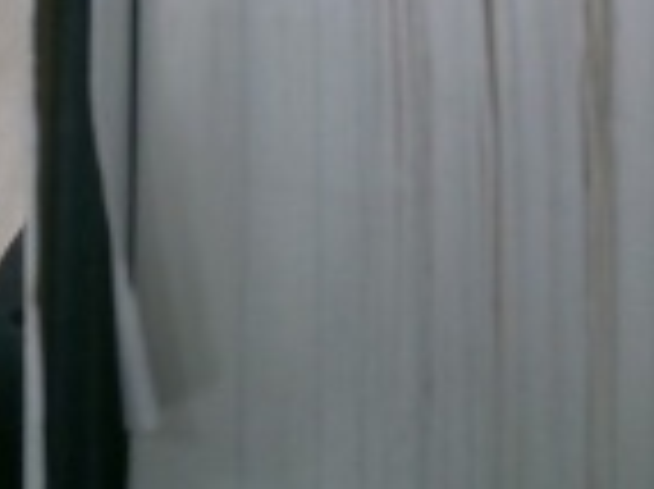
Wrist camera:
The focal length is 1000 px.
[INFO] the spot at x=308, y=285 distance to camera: 66 mm
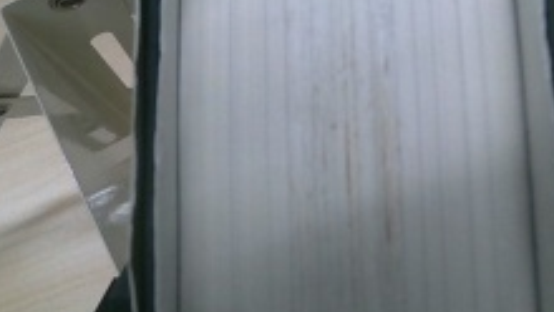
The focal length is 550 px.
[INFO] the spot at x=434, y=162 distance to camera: 65 mm
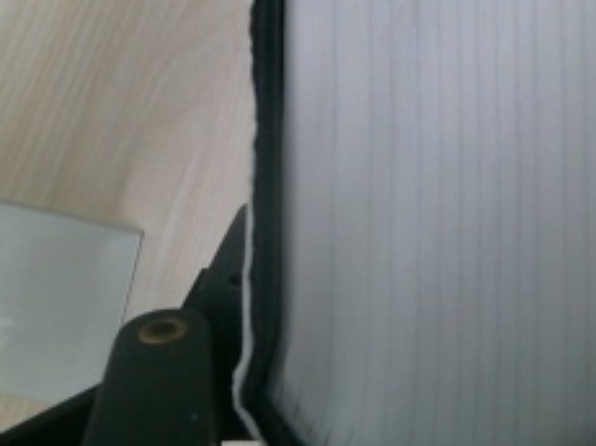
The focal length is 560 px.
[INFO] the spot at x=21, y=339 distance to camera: 272 mm
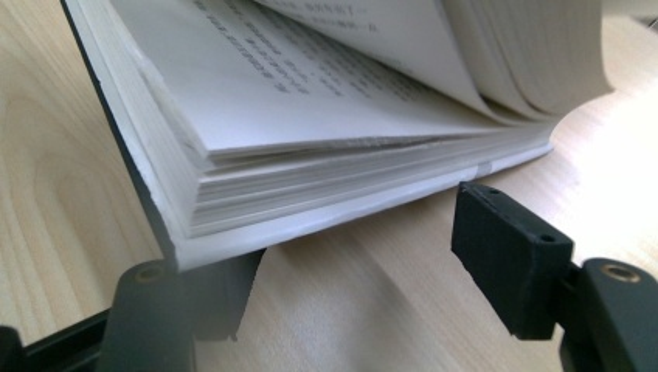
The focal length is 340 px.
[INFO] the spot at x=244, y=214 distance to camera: 82 mm
